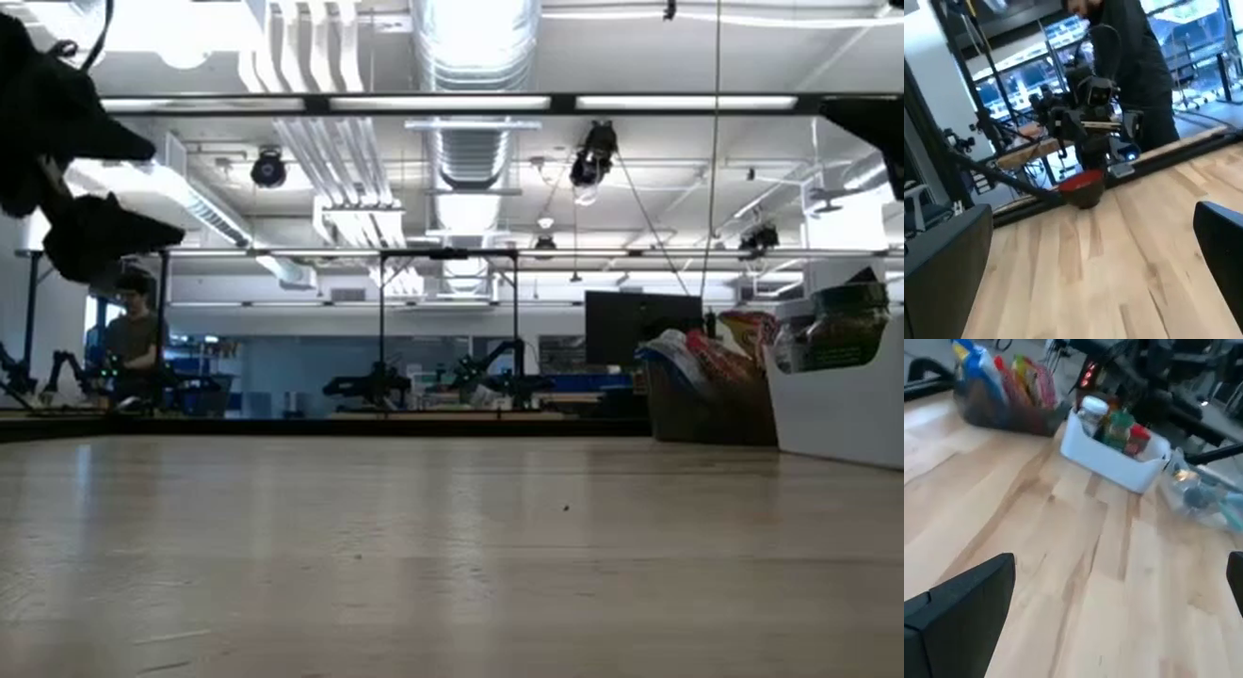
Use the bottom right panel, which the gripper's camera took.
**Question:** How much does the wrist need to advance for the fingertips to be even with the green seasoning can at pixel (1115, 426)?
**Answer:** 441 millimetres

